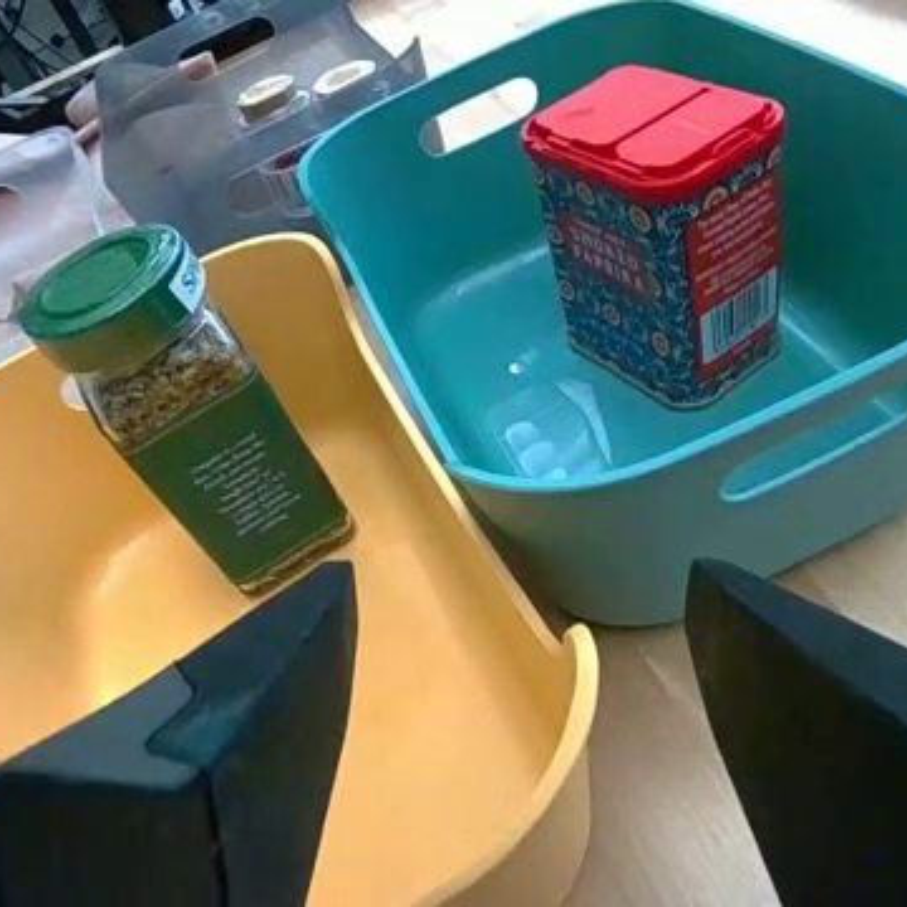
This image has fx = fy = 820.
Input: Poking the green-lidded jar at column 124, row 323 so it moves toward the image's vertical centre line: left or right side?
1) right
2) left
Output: 2)
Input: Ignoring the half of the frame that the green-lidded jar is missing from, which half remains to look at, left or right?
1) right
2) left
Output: 2)
